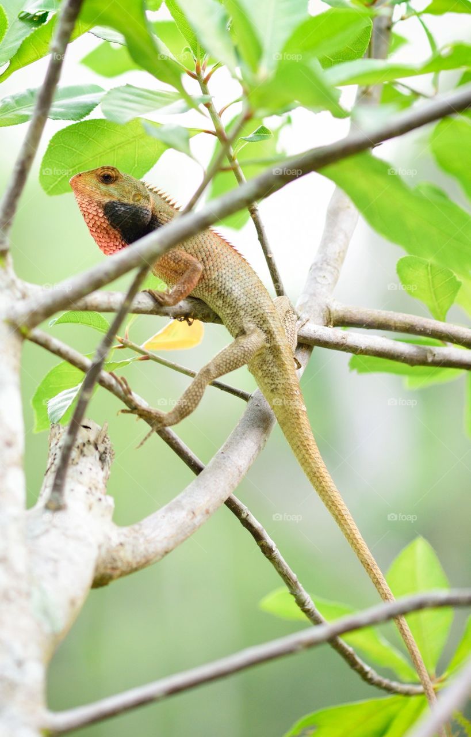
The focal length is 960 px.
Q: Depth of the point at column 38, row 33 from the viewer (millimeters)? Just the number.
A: 308
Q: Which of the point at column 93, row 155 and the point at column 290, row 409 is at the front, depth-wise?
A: point at column 93, row 155
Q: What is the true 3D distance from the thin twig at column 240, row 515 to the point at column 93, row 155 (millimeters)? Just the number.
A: 137
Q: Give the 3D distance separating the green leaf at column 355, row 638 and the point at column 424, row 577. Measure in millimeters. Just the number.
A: 35
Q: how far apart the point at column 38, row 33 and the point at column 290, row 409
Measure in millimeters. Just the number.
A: 174
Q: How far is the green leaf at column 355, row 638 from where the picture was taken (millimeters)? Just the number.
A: 366
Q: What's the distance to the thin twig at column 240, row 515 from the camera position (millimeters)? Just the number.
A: 340
